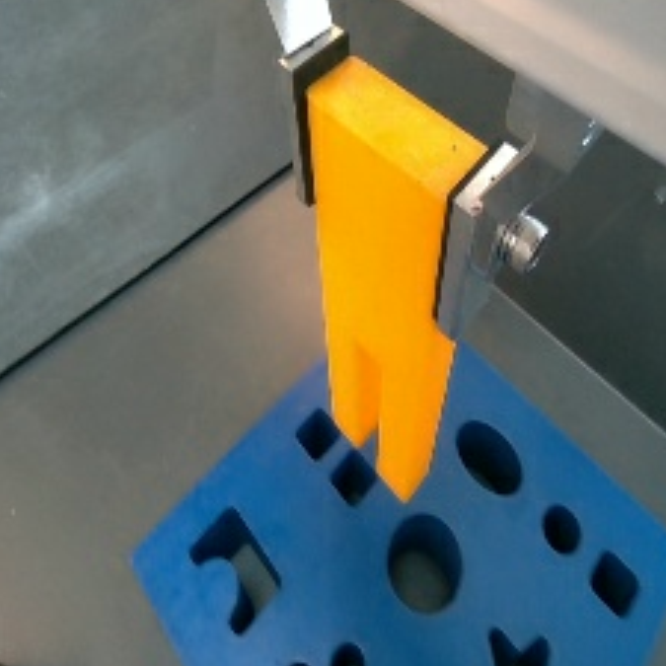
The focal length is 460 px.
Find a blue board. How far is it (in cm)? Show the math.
Position in the image: (288, 581)
Opposite edges: (155, 529), (664, 529)
Size in pixels = 664 - 155 = 509 px
Real size ≈ 29.4 cm
Depth = focal length × real size / size in pixels = 460 × 29.4 / 509 = 26.6 cm
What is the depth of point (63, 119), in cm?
40.7
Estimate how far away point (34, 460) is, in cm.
34.1
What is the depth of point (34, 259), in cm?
39.1
